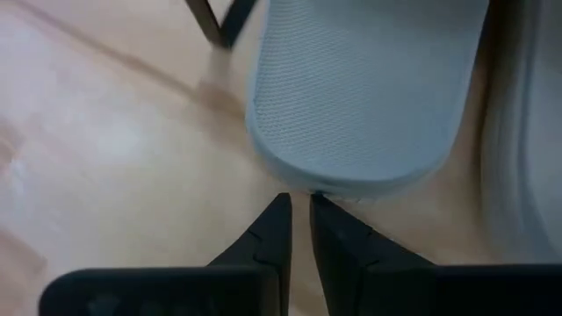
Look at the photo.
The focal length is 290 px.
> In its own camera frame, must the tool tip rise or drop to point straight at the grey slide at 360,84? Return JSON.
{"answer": "up"}
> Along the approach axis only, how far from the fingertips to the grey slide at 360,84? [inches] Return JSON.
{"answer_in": 0.6}
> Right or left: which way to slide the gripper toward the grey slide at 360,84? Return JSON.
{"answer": "right"}
